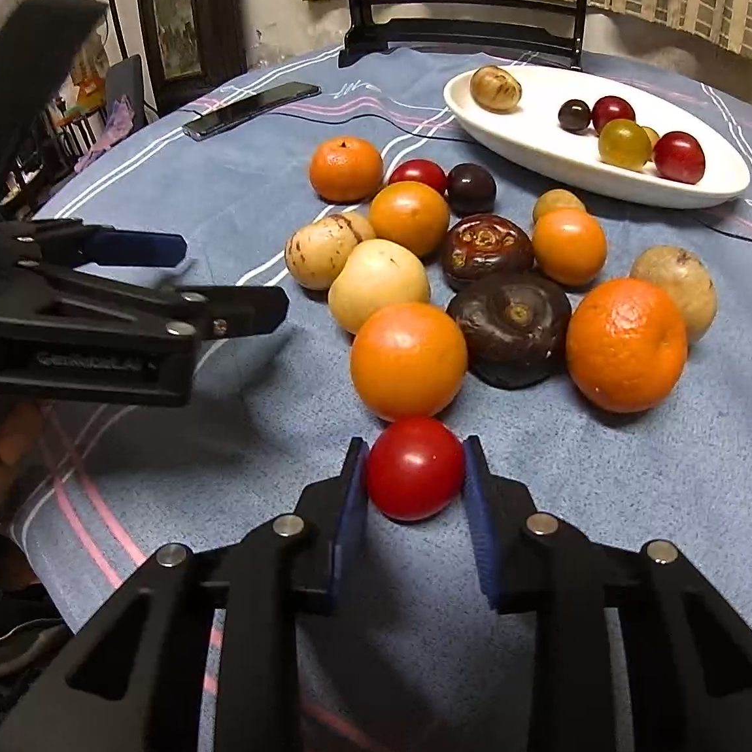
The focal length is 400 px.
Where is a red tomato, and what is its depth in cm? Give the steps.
Pixel: (416, 464)
Edges: (377, 506), (451, 432)
Size in pixels = sqrt((451 - 377)^2 + (506 - 432)^2) = 105 px
Real size: about 2.9 cm
Depth = focal length * real size / size in pixels = 400 * 2.9 / 105 = 11.0 cm
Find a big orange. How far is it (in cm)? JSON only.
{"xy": [626, 331], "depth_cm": 11.2}
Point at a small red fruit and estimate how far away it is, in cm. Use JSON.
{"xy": [677, 152], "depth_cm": 20.8}
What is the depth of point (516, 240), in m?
0.166
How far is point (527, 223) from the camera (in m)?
0.209
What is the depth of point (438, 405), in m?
0.123
